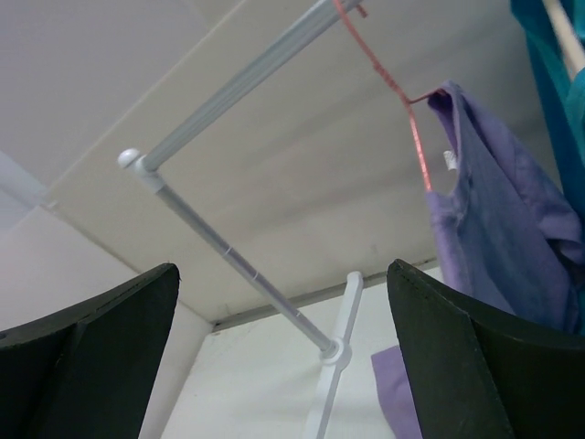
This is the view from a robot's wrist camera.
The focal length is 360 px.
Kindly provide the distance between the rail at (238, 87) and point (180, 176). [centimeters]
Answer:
45 centimeters
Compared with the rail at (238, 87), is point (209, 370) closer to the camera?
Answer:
No
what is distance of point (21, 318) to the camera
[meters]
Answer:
0.77 meters
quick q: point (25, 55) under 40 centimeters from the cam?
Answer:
No
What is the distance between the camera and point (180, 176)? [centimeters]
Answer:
74 centimeters
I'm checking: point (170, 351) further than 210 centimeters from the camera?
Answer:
No
